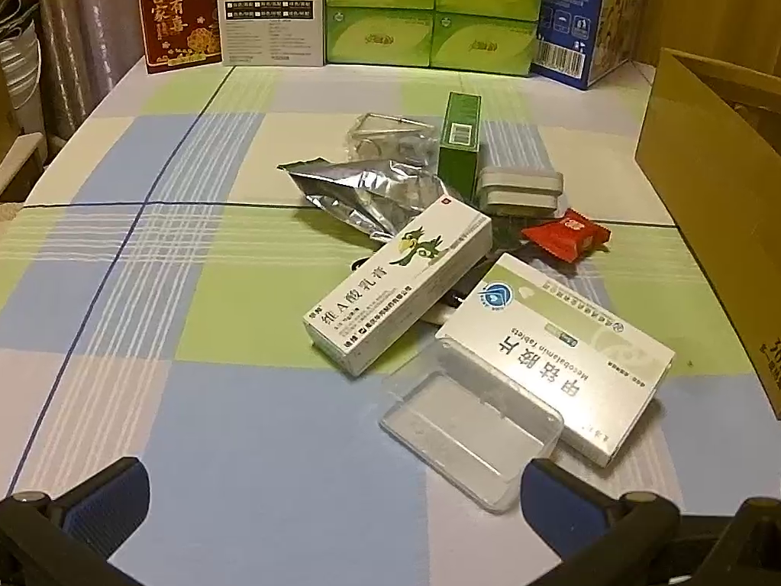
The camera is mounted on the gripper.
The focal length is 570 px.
[request] If the red packet seen at (564,237) should be pushed away from the silver foil pouch, do the fingers go on its right or left side in the camera image?
[reply] Left
[request] In a depth visualization where nearer surfaces are drawn brighter, which would appear darker, the silver foil pouch or the red card seen at (179,7)?
[reply] The red card
[request] One person says the red card seen at (179,7) is left of the silver foil pouch in the camera view; another says right. Which word did the correct person use: left or right?
[reply] Left
[request] If you rotated this photo by 180 degrees, would the red card seen at (179,7) be the higher of the two, compared with the red packet seen at (564,237)?
[reply] No
[request] If crop_x is updated from the red card seen at (179,7)'s center x to the red packet seen at (564,237)'s center x, does the crop move toward the right or left?
[reply] Right
